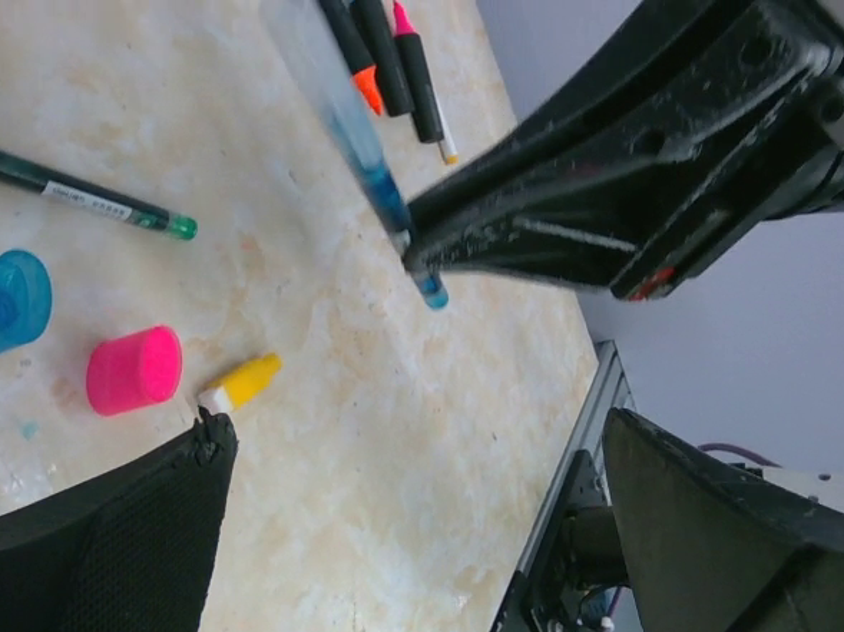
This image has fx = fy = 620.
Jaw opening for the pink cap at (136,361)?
about 3.4cm
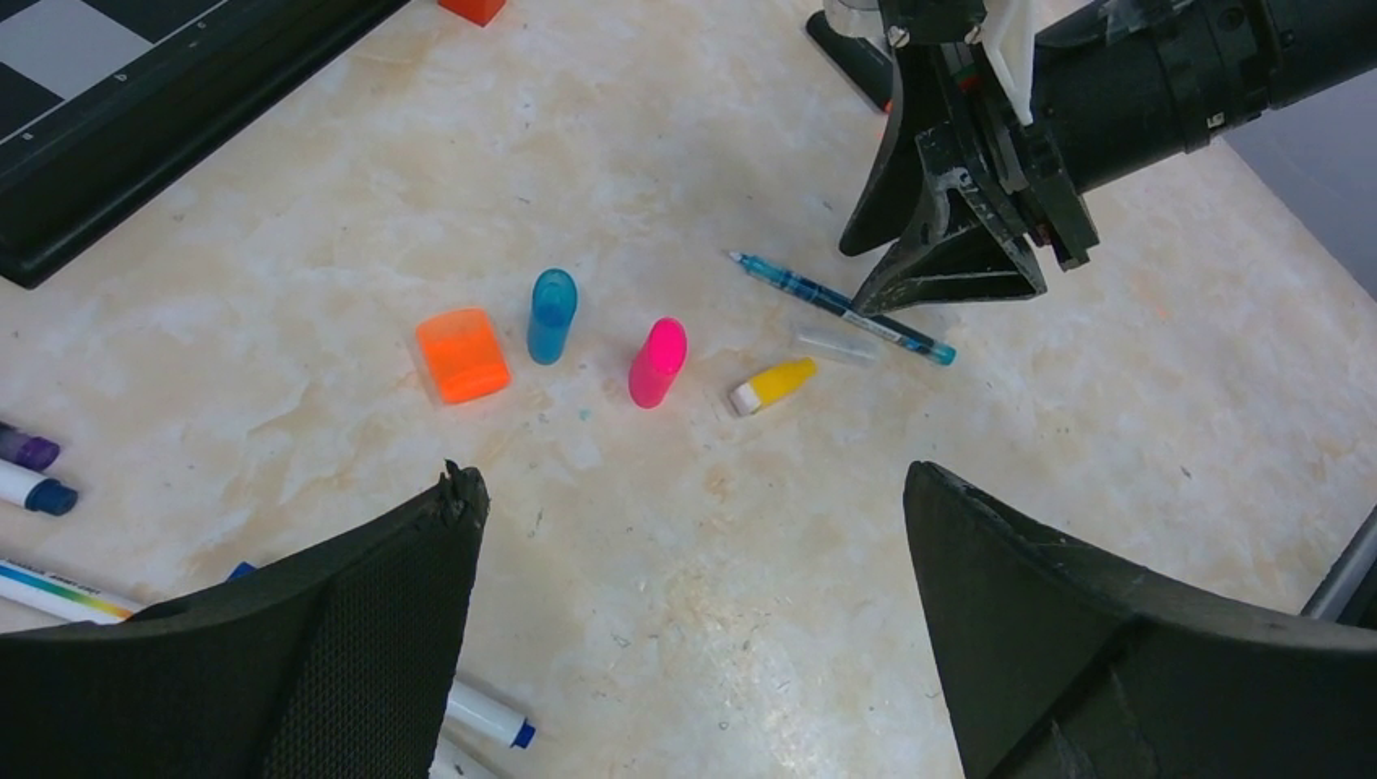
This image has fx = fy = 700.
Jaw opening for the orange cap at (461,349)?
about 2.6cm
